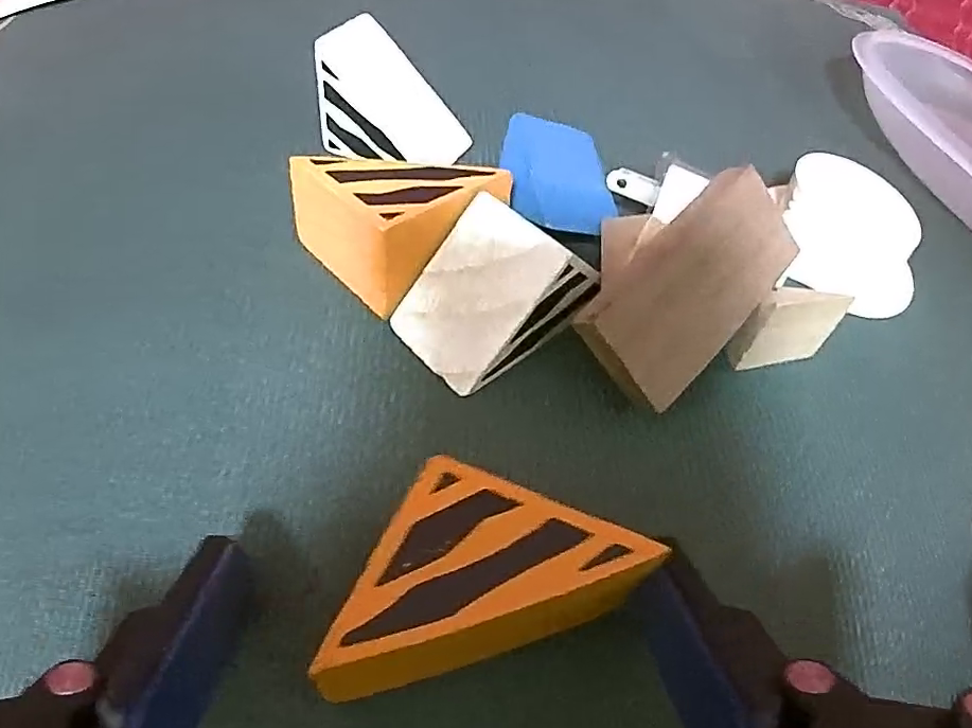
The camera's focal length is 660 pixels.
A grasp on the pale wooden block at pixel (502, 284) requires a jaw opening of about 4.1 cm.
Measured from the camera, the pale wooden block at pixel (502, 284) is 14.6 cm away.
